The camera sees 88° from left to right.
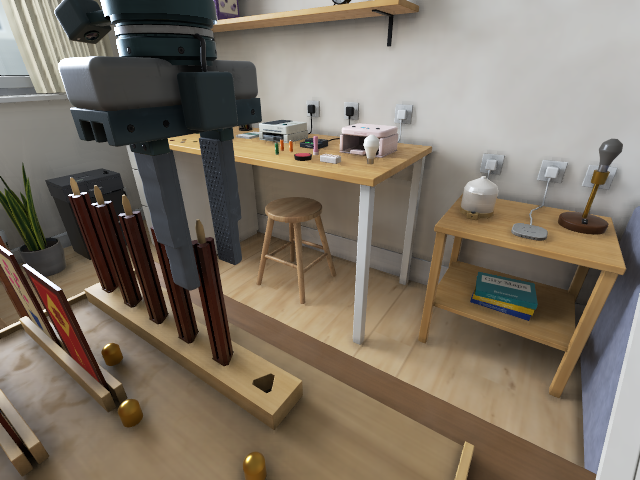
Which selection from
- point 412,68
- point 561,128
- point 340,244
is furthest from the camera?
point 340,244

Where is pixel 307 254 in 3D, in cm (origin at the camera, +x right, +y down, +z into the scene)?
(-8.2, 9.5, 215.2)

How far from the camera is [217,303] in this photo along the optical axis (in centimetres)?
31.9

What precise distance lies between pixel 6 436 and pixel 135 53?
0.336 metres

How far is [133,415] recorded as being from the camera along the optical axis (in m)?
0.312

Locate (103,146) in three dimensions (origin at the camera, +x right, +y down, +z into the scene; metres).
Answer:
(-1.517, -0.655, 2.312)

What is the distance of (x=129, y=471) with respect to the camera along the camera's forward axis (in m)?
0.280

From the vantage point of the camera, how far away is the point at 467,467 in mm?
274

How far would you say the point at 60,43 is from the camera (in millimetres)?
1914

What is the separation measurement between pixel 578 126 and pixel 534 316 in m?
0.728

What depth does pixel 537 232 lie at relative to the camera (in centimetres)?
110.9

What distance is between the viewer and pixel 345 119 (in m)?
1.735

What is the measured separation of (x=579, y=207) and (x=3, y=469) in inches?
66.77

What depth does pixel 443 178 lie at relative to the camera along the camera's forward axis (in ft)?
5.146

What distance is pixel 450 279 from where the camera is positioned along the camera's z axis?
58.85 inches

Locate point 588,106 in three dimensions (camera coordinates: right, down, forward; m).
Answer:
(0.966, -0.480, 1.187)

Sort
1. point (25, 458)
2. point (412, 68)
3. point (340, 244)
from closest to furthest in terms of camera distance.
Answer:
point (25, 458) < point (412, 68) < point (340, 244)

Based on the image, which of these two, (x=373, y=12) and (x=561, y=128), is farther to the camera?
(x=373, y=12)

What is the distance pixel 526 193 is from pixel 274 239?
1.542 m

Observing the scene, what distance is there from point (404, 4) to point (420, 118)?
45.4 centimetres

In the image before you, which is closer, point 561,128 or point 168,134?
point 168,134

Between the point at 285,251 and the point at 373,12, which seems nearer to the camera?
the point at 373,12

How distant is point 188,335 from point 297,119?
5.656 feet
